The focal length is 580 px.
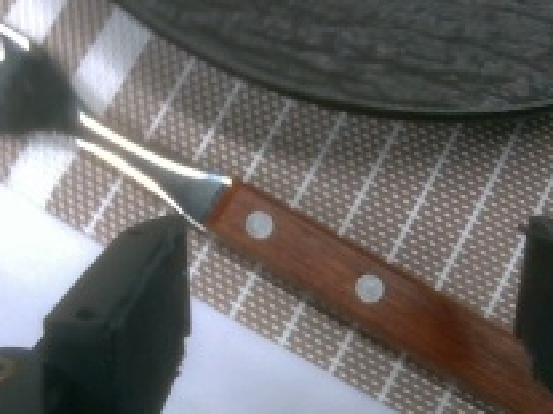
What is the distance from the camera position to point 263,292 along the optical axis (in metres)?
0.13

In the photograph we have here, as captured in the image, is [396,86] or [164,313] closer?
[164,313]

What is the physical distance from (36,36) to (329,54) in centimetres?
7.4

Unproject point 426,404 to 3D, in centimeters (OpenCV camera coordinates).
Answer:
(3.4, 4.5, 13.0)

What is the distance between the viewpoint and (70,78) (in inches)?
5.59

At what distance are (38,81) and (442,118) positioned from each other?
0.09 meters

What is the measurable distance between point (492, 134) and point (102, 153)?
0.304 ft

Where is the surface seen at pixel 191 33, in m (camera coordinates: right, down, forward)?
(-0.017, -0.034, 0.115)

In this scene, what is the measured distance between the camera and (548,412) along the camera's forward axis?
0.12m

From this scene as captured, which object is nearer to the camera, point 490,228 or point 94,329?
point 94,329

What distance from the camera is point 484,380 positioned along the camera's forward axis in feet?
0.41

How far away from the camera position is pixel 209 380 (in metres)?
0.13

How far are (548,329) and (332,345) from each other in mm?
56

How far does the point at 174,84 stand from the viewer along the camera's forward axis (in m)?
0.14

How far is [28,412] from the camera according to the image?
5.9 cm

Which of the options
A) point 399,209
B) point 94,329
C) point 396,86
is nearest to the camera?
point 94,329

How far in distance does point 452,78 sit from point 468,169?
2.8cm

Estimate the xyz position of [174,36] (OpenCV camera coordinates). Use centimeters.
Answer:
(-2.0, -3.3, 11.4)

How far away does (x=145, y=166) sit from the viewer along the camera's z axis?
0.457ft

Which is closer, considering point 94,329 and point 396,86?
point 94,329

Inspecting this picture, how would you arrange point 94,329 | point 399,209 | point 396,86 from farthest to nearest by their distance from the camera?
point 399,209 → point 396,86 → point 94,329

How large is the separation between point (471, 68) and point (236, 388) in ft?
0.28

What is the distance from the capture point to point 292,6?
0.400 ft
